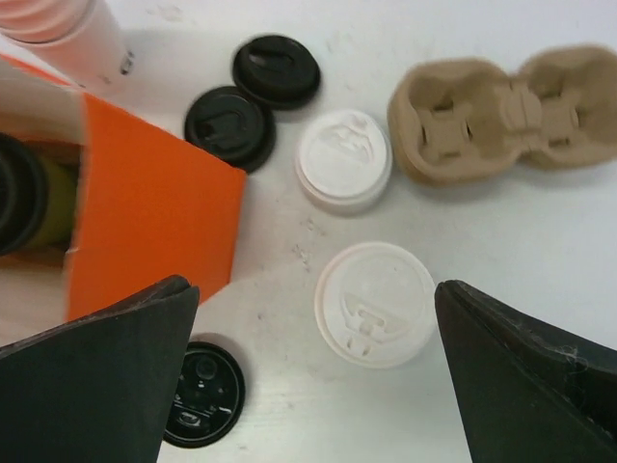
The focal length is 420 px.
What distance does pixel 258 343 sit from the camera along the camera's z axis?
40.1 cm

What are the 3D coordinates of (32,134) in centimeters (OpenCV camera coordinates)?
(-19.5, -6.9, 29.9)

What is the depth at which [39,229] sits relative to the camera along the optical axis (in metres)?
0.289

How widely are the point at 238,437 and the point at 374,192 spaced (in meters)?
0.258

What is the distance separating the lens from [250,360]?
1.307 ft

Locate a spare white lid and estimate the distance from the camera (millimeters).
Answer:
(343, 159), 369 millimeters

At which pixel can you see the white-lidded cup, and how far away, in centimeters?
(373,305), 28.9 centimeters

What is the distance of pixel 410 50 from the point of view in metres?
0.440

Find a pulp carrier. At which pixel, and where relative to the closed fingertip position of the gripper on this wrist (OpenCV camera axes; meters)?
(514, 121), offset (0.174, -0.112, 0.200)

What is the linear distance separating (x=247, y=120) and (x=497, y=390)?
351 millimetres

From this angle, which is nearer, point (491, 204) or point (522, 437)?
point (522, 437)

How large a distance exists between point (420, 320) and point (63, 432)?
246 millimetres

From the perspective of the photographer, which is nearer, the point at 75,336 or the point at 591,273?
the point at 75,336

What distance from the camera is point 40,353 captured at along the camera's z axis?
0.077 m

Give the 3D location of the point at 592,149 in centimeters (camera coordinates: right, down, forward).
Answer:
(24.4, -7.0, 34.8)

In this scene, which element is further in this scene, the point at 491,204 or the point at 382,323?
the point at 491,204

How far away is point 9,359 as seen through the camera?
0.235 ft

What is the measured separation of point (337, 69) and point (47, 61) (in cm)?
26.5

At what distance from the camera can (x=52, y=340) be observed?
8.5cm

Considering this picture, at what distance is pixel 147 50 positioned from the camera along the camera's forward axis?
1.452 ft
